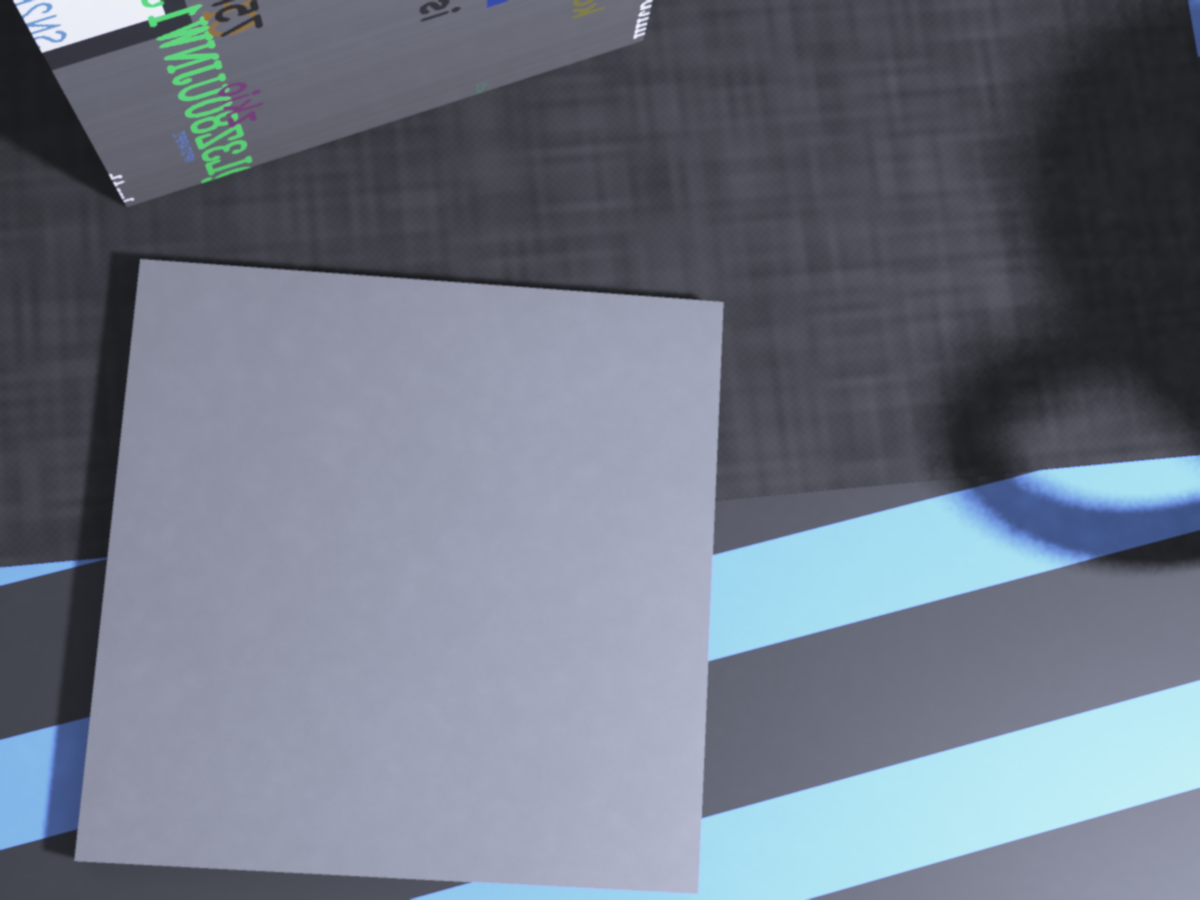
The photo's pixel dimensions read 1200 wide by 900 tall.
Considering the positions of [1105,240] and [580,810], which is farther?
[1105,240]

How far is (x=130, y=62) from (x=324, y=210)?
59 millimetres

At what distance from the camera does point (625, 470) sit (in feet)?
0.99

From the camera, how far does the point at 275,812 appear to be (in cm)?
28.8

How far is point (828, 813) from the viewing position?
0.30m

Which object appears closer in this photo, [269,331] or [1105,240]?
[269,331]

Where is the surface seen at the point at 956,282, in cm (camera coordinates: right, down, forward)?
(6.3, -2.9, 32.0)

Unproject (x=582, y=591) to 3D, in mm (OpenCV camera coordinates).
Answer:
(-3, 23, 299)

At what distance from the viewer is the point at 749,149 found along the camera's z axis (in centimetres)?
32.2

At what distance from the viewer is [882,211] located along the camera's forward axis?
1.056ft

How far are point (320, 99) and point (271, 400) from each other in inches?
1.96

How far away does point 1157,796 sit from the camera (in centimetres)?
30.5

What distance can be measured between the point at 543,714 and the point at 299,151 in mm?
106

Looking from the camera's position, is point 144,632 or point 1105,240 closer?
point 144,632

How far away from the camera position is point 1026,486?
1.031 ft

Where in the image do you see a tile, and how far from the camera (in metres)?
(407, 582), 0.297 metres

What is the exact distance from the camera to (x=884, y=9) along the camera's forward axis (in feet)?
1.08
